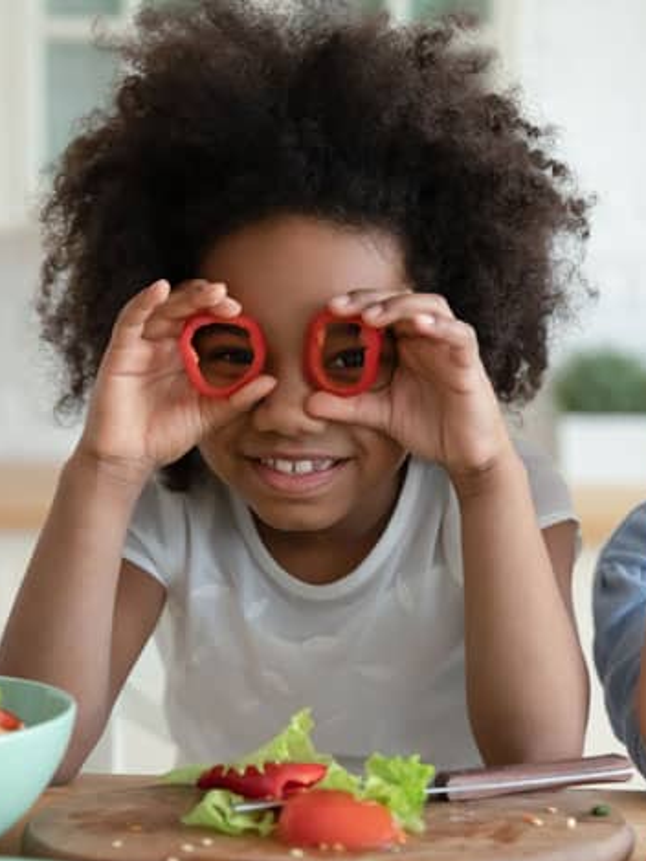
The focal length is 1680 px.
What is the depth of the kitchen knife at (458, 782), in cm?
114.7
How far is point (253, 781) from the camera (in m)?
1.069
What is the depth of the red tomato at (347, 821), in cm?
99.8
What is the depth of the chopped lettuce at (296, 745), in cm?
104.7
